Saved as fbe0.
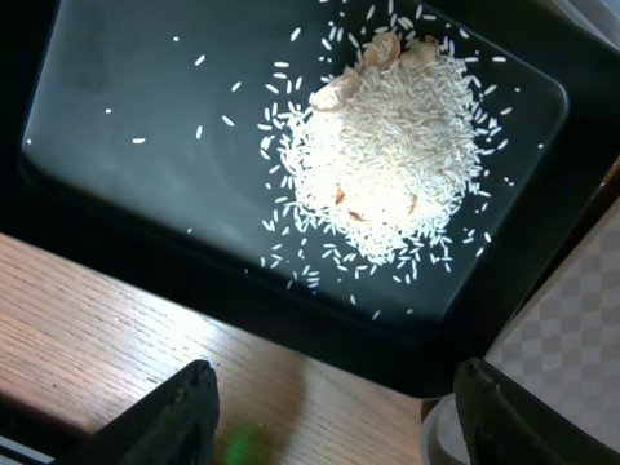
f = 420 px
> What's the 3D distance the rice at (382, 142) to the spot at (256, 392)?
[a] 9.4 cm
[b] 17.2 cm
b
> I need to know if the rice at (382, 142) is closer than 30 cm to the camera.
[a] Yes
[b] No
a
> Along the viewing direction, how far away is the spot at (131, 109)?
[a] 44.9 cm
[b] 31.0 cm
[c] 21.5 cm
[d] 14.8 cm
c
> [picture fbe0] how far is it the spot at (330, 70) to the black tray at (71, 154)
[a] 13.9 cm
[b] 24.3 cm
a
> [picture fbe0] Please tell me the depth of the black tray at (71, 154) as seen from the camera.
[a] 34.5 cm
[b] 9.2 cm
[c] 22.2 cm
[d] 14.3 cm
c
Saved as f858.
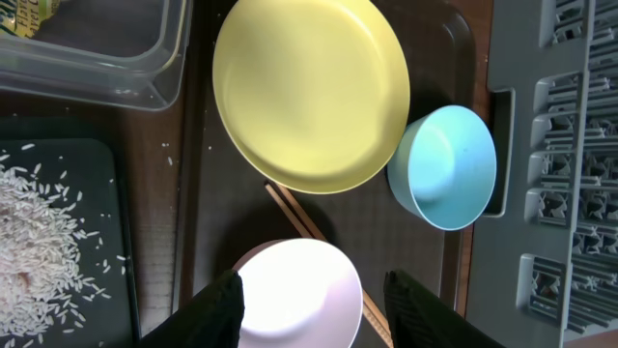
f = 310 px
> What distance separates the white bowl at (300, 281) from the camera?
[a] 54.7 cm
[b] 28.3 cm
b
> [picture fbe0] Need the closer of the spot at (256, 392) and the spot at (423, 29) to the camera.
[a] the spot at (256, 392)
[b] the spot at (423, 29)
b
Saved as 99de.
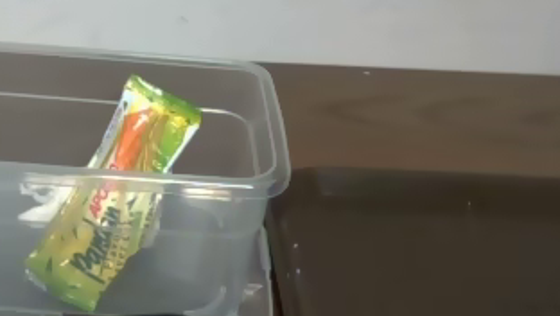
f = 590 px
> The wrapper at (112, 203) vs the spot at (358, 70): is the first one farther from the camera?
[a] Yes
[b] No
b
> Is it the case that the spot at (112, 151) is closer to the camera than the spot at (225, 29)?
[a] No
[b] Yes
b
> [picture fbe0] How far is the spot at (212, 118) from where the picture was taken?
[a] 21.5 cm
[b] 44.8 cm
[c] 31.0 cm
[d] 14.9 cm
a
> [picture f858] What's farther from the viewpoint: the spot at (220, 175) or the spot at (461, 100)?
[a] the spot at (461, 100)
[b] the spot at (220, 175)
a
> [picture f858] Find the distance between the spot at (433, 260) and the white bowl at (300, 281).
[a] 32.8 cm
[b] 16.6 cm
b
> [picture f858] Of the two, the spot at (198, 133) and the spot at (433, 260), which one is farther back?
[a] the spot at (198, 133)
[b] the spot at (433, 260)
b
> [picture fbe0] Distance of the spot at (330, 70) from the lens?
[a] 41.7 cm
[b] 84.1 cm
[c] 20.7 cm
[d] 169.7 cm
c
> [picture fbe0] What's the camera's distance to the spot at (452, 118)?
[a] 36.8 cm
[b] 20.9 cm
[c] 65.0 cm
b
